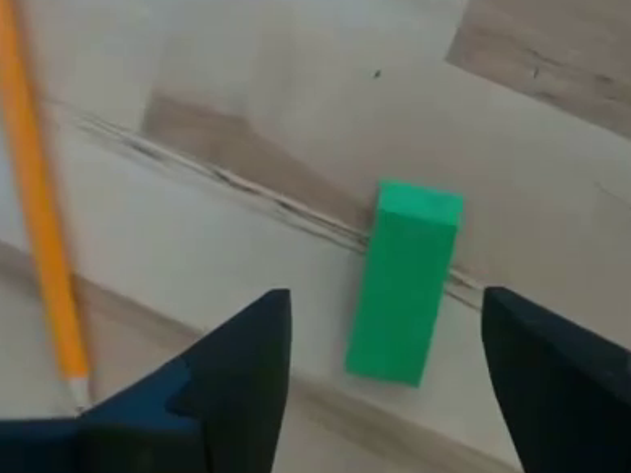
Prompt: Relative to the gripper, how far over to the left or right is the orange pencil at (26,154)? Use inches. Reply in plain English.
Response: About 3.6 in to the left.

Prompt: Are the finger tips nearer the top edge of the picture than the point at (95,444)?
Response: Yes.

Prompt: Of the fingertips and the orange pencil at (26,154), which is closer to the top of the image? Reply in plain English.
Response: The orange pencil at (26,154) is closer to the top edge than the fingertips.

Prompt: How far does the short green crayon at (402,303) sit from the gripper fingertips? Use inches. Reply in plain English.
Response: Approximately 0.8 in.

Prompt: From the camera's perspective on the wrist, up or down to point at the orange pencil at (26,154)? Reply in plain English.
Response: Up, as the camera sees it.

